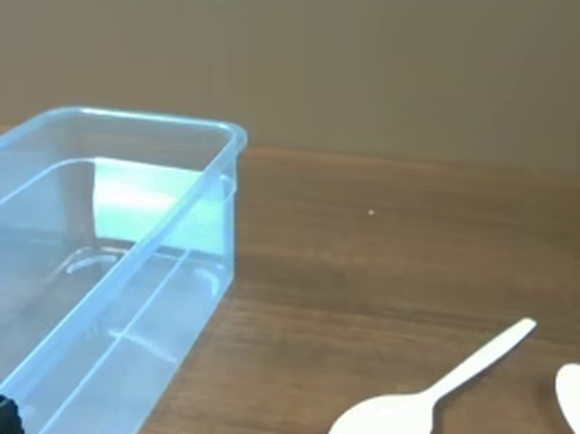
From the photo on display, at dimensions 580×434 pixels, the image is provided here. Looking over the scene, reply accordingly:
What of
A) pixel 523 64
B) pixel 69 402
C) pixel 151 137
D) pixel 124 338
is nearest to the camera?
pixel 69 402

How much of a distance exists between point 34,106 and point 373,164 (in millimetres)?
323

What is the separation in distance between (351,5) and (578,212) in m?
0.247

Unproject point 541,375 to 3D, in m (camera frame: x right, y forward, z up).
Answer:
(0.136, 0.379, -0.086)

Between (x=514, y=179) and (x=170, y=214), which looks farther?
(x=514, y=179)

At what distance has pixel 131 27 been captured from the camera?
0.629 m

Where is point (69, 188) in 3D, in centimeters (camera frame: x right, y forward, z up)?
(-13.8, 47.2, 1.9)

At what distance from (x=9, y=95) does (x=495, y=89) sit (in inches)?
17.49

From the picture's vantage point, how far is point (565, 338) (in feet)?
1.334

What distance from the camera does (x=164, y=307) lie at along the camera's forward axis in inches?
13.94

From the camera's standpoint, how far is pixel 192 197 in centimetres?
35.0

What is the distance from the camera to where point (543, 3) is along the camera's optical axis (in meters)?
0.539

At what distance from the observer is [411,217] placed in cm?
53.8

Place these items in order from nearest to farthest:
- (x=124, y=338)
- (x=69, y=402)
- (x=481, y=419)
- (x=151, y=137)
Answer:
1. (x=69, y=402)
2. (x=124, y=338)
3. (x=481, y=419)
4. (x=151, y=137)

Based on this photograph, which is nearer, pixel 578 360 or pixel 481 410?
pixel 481 410

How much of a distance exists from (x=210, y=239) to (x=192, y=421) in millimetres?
96

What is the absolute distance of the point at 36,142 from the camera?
1.446ft

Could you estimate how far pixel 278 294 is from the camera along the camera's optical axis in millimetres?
451

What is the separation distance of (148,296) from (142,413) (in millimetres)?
64

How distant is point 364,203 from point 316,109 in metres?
0.116

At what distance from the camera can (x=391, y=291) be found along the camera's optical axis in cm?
45.1

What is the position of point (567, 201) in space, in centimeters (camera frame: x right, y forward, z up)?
(22.5, 55.8, 1.2)

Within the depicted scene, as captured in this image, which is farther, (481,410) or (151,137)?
(151,137)
